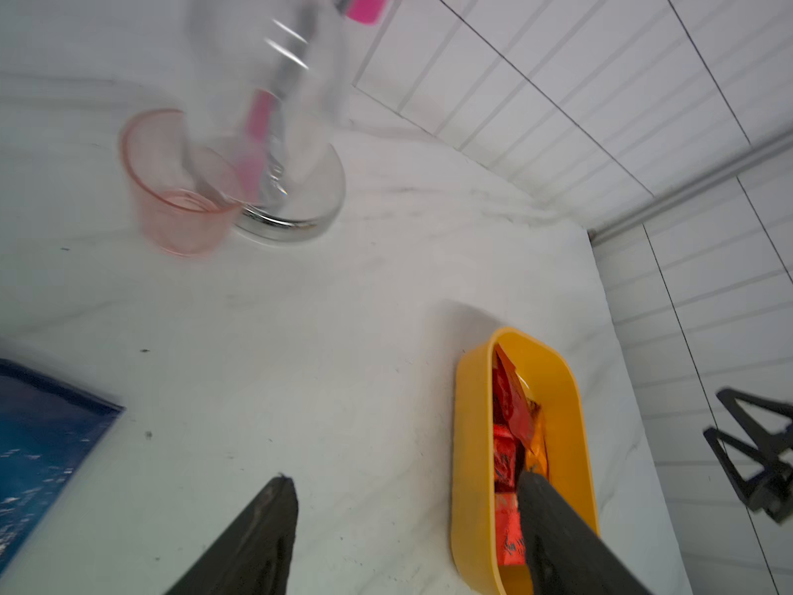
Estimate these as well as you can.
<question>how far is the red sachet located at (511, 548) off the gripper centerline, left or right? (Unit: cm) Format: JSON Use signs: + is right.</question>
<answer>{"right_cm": 12.2}</answer>
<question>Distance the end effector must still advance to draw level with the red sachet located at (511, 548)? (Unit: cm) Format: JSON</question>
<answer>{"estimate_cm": 12.2}</answer>
